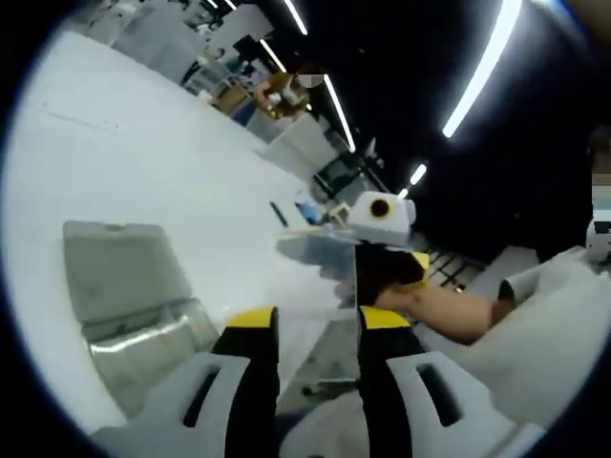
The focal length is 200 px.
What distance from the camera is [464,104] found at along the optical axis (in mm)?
1549

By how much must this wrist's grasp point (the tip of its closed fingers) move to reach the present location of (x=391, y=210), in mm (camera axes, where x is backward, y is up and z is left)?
(-108, 65, -97)

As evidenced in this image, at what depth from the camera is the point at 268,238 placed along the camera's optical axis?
575 millimetres

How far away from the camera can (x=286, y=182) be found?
4.024 feet

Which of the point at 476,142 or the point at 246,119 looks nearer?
the point at 246,119

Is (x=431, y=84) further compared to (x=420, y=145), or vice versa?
(x=420, y=145)

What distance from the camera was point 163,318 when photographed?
167 mm

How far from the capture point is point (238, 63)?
99.10 inches

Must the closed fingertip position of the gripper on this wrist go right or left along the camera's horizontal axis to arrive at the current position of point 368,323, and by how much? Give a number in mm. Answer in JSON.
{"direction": "right", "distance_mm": 29}

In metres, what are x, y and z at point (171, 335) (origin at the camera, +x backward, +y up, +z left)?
(-0.174, -0.140, 0.176)

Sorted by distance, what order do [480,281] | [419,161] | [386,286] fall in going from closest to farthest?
[386,286], [480,281], [419,161]

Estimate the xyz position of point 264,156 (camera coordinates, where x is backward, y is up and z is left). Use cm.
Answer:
(-112.3, 38.1, 28.6)

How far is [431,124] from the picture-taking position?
291.6 centimetres

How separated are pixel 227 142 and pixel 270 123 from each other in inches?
29.50

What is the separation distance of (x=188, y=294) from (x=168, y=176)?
10.91 inches

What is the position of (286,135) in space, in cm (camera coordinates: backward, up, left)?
(-107.2, 49.4, 15.3)

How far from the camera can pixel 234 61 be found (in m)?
2.425

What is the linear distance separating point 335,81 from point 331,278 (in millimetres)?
5035

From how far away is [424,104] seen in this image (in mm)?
2695

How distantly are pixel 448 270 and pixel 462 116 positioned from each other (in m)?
3.500

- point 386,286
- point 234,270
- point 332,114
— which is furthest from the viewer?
point 332,114

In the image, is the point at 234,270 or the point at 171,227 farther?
the point at 234,270

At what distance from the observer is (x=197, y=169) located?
462mm

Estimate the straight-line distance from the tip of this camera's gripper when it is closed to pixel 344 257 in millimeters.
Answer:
42

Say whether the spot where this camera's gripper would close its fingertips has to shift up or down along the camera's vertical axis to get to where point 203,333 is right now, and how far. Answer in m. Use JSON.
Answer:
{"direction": "down", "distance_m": 0.089}

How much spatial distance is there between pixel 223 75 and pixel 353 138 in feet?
12.447

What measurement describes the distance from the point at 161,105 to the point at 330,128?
5188mm
